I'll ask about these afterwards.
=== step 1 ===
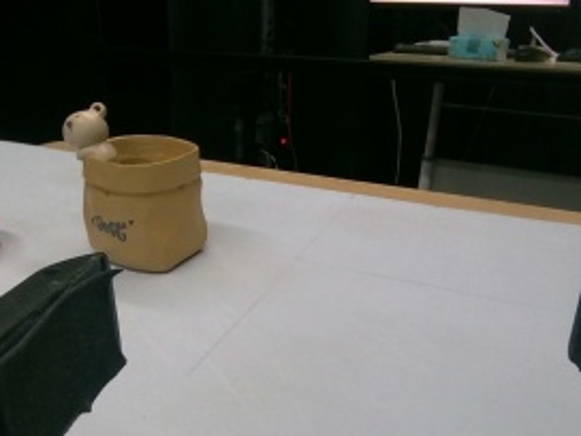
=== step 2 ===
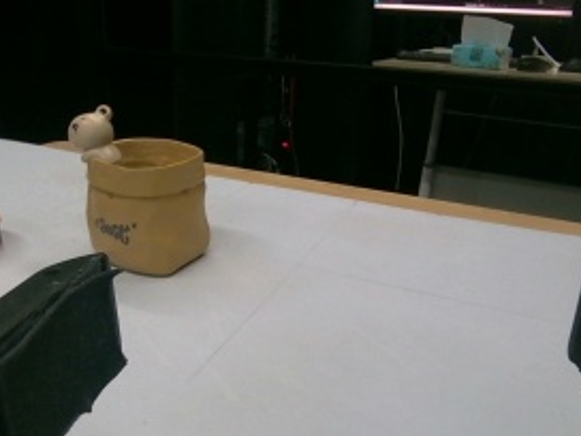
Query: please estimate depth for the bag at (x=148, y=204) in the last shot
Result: About 11.5 inches.
